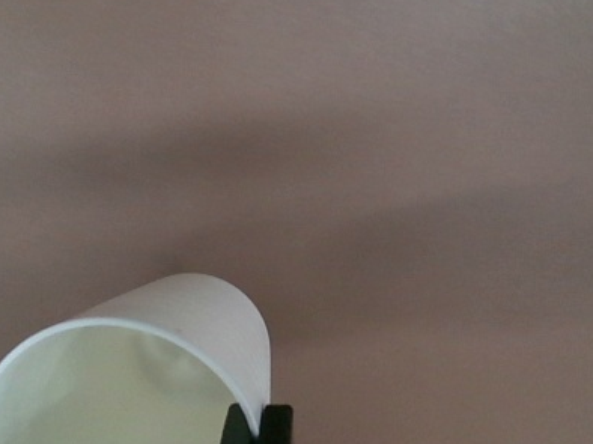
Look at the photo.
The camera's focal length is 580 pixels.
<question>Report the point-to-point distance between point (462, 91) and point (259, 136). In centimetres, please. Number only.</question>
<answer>9.8</answer>
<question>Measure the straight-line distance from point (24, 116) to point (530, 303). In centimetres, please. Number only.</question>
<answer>27.0</answer>
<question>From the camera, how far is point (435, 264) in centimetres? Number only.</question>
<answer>29.2</answer>
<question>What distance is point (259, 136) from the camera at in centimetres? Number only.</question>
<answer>28.2</answer>
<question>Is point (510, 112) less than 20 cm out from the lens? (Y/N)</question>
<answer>N</answer>
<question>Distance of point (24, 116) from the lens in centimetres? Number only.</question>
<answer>28.9</answer>
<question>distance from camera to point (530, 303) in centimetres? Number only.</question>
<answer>29.3</answer>
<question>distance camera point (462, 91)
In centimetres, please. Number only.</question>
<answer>26.9</answer>
